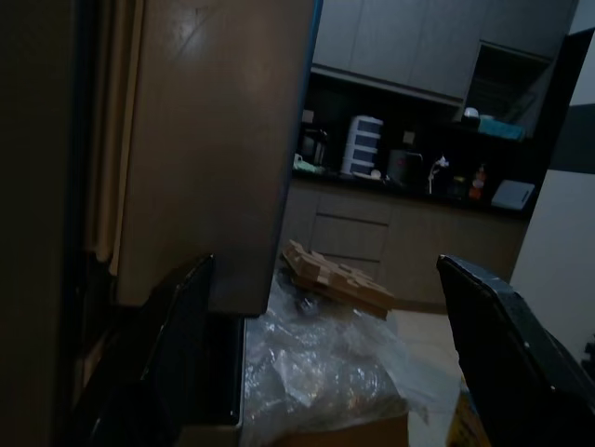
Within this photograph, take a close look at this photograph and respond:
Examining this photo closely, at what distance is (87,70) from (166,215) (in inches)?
1.64

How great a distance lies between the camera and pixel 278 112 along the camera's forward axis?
104 millimetres

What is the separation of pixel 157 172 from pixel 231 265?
0.034 m

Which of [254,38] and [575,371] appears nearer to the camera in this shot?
[575,371]

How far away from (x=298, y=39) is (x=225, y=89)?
24 mm

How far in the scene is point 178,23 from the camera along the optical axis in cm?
9.7

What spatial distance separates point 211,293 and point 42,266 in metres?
0.045

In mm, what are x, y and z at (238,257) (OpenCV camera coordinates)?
(-18, 10, 111)

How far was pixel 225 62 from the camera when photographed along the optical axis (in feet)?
0.328

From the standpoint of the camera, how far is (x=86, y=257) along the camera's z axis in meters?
0.104

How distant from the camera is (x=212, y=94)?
3.98 inches

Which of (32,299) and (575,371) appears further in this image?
(32,299)

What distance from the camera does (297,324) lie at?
94.2 cm

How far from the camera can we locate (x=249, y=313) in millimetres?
116

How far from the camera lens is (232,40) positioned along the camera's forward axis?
0.325ft

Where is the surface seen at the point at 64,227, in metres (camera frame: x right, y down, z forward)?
(-0.062, 0.001, 0.097)

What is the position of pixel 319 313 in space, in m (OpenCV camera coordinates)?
(0.052, 0.234, 0.964)

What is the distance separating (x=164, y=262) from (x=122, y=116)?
0.134ft

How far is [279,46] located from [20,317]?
0.101 meters

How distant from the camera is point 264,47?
10.1 centimetres

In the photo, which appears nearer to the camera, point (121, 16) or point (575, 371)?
point (575, 371)
